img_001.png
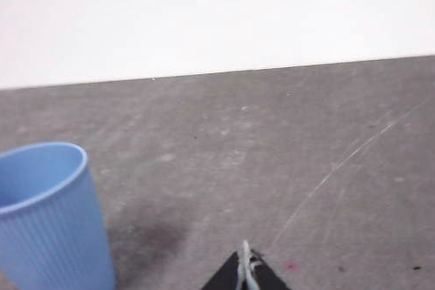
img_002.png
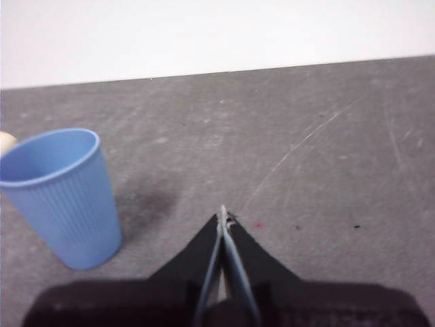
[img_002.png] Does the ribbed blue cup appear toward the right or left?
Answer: left
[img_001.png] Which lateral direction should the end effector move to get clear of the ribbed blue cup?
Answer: right
